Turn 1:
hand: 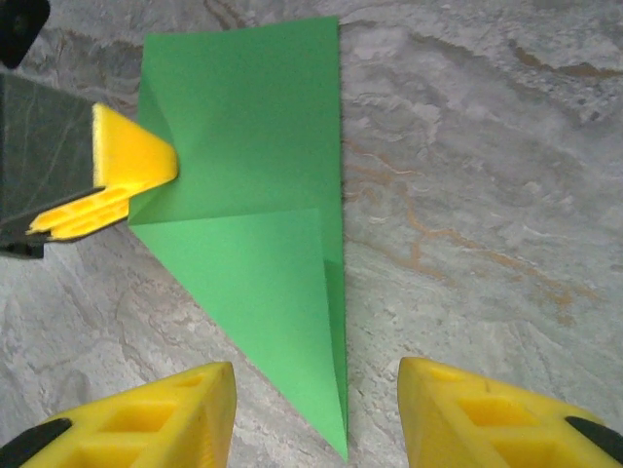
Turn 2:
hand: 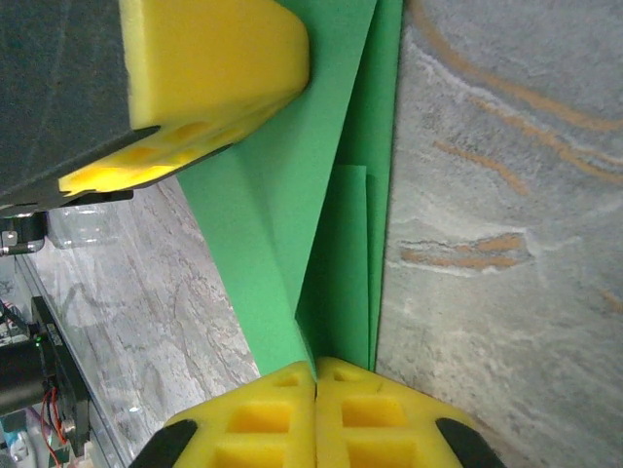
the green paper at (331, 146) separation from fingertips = 56mm.
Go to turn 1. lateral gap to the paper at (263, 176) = Left: 24mm.
